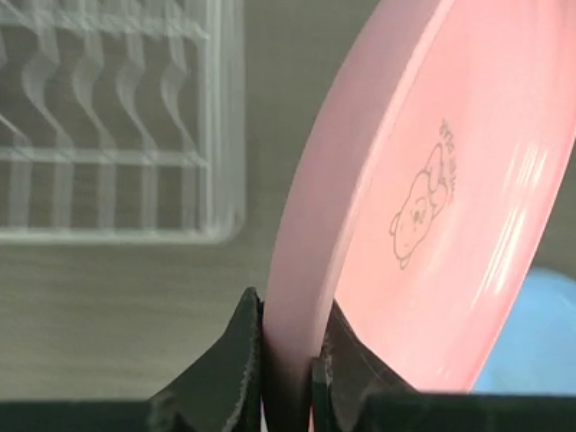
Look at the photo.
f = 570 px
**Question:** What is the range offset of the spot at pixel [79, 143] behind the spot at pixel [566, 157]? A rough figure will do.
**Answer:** Approx. 0.20 metres

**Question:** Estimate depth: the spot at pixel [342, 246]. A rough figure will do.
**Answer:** Approx. 0.10 metres

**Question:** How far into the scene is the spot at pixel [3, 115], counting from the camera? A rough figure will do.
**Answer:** Approx. 0.44 metres

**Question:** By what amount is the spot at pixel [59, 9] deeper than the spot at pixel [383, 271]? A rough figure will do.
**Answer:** Approx. 0.28 metres

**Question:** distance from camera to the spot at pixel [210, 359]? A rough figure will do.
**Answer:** Approx. 0.09 metres

